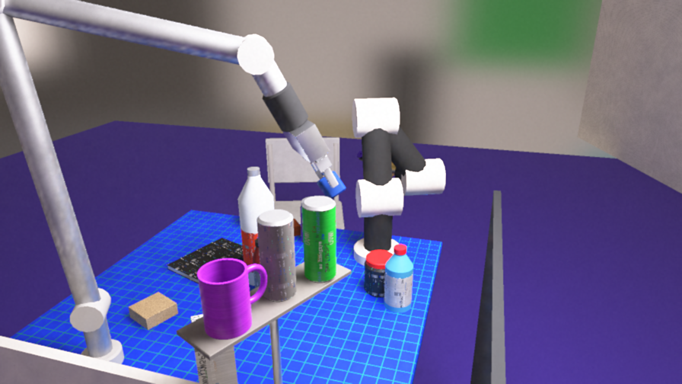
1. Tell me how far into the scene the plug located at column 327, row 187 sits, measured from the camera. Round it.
94 centimetres.
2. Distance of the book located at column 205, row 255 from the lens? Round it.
139 centimetres.
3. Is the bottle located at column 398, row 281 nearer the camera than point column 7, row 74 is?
No.
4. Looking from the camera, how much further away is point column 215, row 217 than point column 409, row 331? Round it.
57 centimetres.
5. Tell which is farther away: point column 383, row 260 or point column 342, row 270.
Point column 383, row 260.
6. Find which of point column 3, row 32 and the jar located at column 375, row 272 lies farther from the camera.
The jar located at column 375, row 272.
